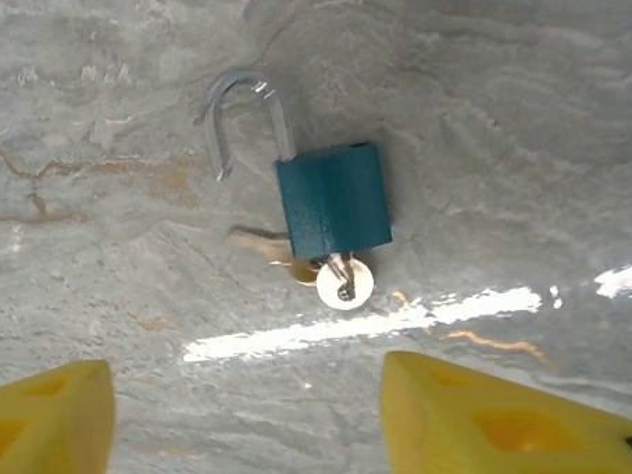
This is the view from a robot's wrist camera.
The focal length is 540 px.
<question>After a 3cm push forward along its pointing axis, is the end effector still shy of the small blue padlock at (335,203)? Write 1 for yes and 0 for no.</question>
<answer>1</answer>
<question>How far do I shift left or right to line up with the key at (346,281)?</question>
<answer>right 2.6cm</answer>
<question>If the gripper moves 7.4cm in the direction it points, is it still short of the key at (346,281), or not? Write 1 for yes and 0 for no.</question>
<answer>0</answer>
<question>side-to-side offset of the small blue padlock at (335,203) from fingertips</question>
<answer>right 2.1cm</answer>
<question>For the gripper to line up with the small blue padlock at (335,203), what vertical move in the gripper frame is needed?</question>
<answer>up 0.9cm</answer>
